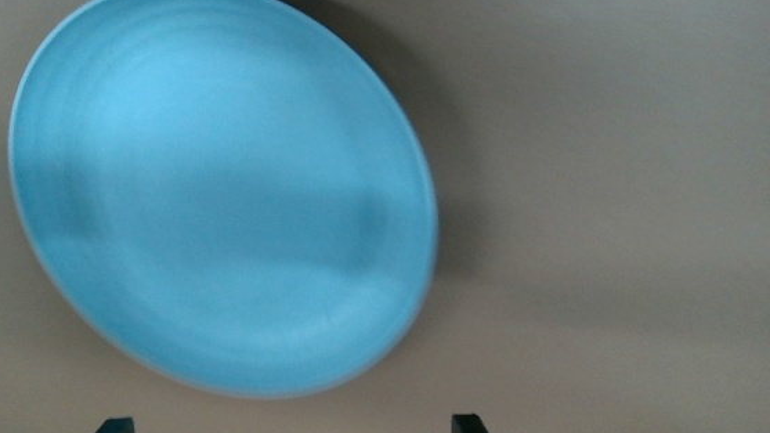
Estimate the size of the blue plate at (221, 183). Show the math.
Actual size ≈ 20.7 cm
Edge pixels: (59, 25), (386, 352)
Apparent size = sqrt((386 - 59)^2 + (352 - 25)^2) = 462 px
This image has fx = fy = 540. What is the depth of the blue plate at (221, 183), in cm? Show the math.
Depth = focal length * actual size / apparent size = 540 * 20.7 / 462 = 24.2 cm
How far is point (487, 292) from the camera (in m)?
0.256
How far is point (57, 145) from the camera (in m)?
0.253
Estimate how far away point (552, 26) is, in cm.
20.1
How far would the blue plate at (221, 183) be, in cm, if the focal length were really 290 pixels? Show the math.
Depth = focal length * actual size / apparent size = 290 * 20.7 / 462 = 13.0 cm
